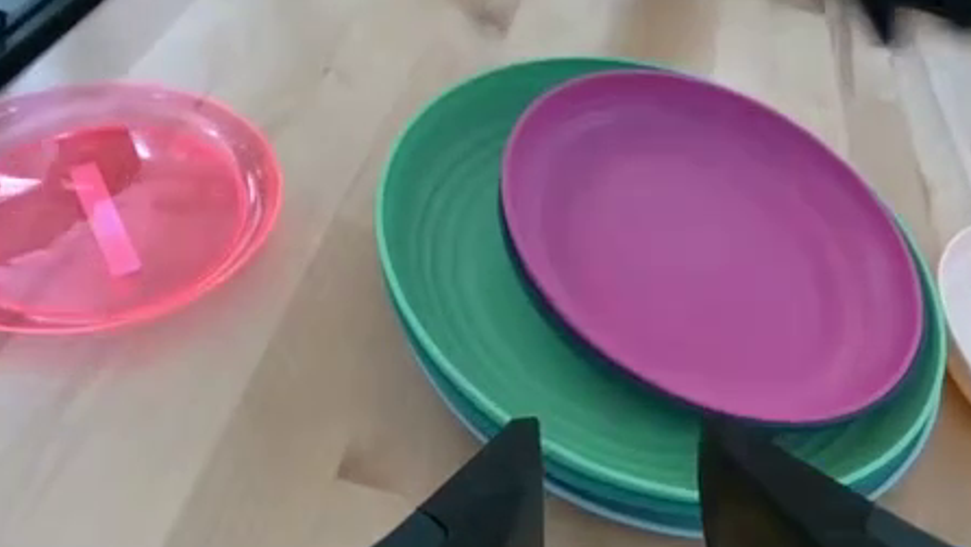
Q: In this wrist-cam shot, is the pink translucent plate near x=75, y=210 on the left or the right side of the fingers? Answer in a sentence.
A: To grasp the pink translucent plate near x=75, y=210, the jaws have to slide left.
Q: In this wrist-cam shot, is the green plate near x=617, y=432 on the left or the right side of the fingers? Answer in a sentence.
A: To grasp the green plate near x=617, y=432, the jaws have to slide right.
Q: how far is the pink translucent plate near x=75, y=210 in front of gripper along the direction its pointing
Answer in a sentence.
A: The forward offset of the pink translucent plate near x=75, y=210 from the gripper's fingertips along the tool axis is 22 cm.
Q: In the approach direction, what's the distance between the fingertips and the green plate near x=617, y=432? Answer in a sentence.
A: The along-axis distance from the fingertips to the green plate near x=617, y=432 works out to 13 cm.
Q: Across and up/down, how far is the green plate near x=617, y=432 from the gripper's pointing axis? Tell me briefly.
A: You'd move 1 cm right and 6 cm down.
